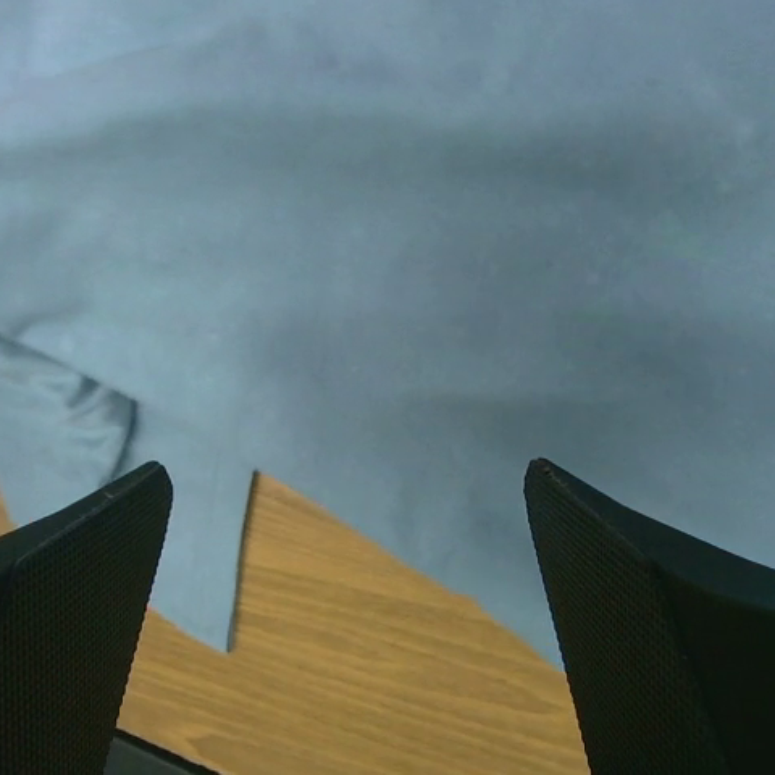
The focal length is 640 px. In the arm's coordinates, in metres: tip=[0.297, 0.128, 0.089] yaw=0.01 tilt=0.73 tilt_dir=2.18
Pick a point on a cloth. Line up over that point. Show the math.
Cloth: at (377, 254)
Going straight down, the gripper lands at: (449, 393)
Offset right in the image ≈ -0.026 m
Offset up in the image ≈ 0.045 m
Image right, in the arm's axes = (cos(yaw), sin(yaw)) = (cos(0.01), sin(0.01)) = (1.000, 0.010)
Image up, in the arm's axes = (-sin(yaw), cos(yaw)) = (-0.010, 1.000)
Move = offset right · image right + offset up · image up = -0.026 · (1.000, 0.010) + 0.045 · (-0.010, 1.000) = (-0.026, 0.045) m
Target = tip + move = (0.297, 0.128) + (-0.026, 0.045) = (0.271, 0.173) m
Length of the move = √((-0.026)² + 0.045²) = 0.052 m
Already lined up (within 0.02 m)? 0.052 ≥ 0.02, so no
